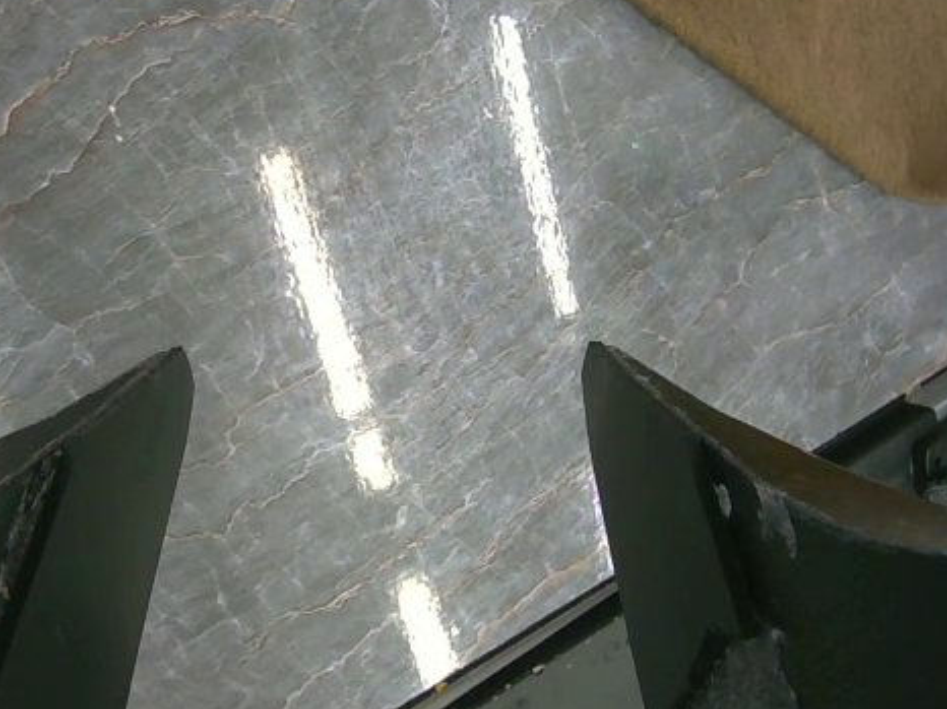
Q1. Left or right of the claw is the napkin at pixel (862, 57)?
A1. Right

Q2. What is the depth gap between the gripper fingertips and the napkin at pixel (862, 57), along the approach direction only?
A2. ~26.2 centimetres

